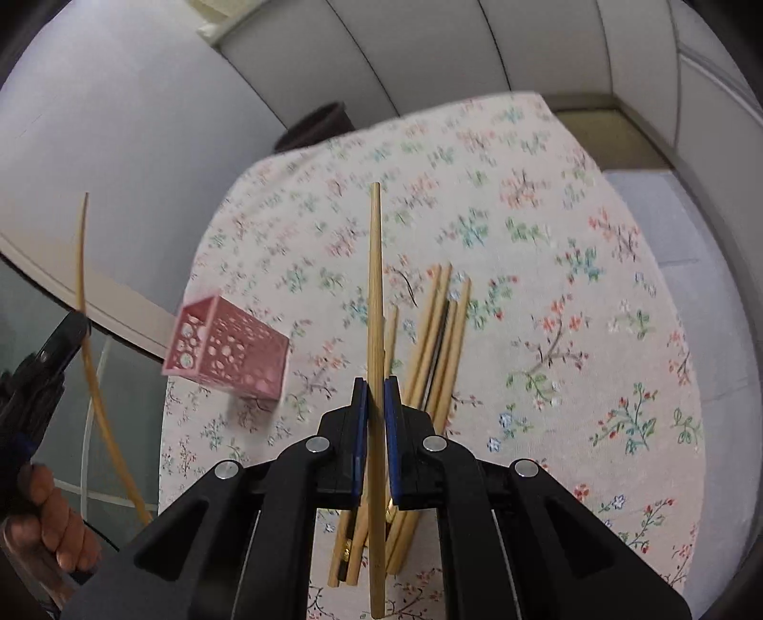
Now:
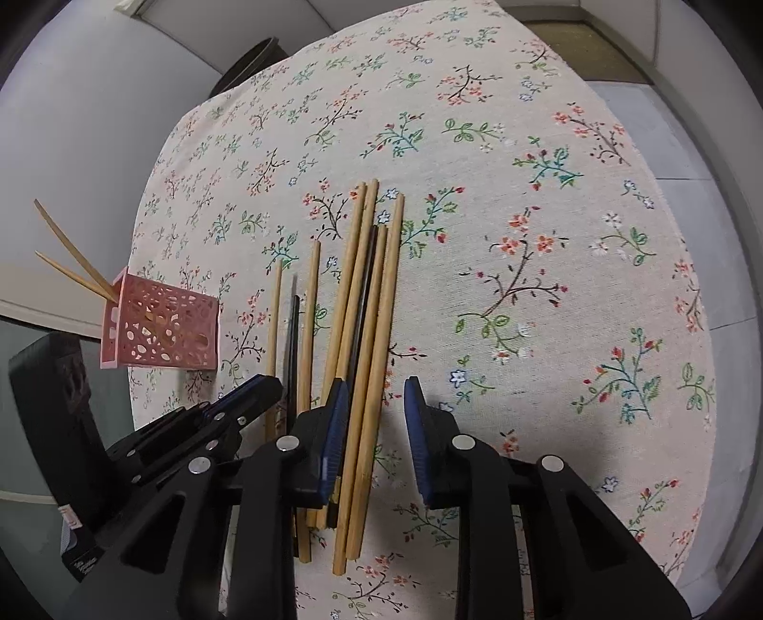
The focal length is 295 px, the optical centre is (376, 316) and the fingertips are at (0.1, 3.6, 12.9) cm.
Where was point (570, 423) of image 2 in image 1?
[588, 454]
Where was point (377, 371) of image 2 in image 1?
[441, 412]
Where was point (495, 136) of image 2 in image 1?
[542, 237]
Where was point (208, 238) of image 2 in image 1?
[281, 284]
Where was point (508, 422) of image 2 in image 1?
[541, 453]
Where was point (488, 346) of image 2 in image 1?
[529, 397]
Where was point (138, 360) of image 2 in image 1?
[215, 374]
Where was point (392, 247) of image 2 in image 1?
[460, 319]
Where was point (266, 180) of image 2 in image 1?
[346, 245]
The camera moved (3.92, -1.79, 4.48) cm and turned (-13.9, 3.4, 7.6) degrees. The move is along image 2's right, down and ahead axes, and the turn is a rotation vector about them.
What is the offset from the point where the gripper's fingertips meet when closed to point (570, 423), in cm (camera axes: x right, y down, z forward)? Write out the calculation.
Match in image 1: (588, 454)
Lens distortion: too large to triangulate
Depth by eye ≈ 11.2 cm
Right of the camera ≈ 9.3 cm
Down from the camera ≈ 5.1 cm
From the fingertips = (right, down, depth) - fingertips = (9.3, 5.1, 11.2) - (0.1, 3.6, 12.9) = (9.2, 1.5, -1.7) cm
Between the fingers? no
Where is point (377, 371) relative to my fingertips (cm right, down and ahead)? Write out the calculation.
Match in image 1: (441, 412)
Lens distortion: too large to triangulate
Depth by eye ≈ 16.0 cm
Right of the camera = (x - centre x) × depth / focal length = (377 - 376) × 16.0 / 295 = 0.1 cm
Down from the camera = (y - centre y) × depth / focal length = (371 - 316) × 16.0 / 295 = 3.0 cm
From the fingertips = (right, down, depth) - fingertips = (0.1, 3.0, 16.0) - (0.1, 3.6, 12.9) = (0.0, -0.6, 3.1) cm
Between the fingers? no
